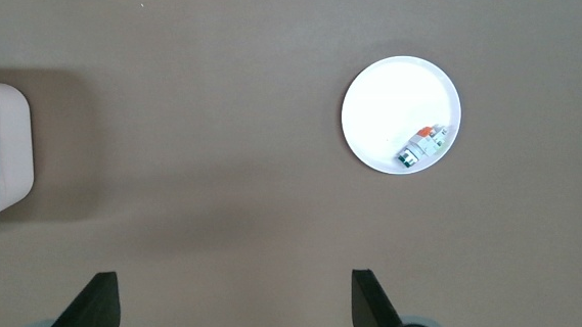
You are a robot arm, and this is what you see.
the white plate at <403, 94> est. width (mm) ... 186
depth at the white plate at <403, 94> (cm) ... 62.5
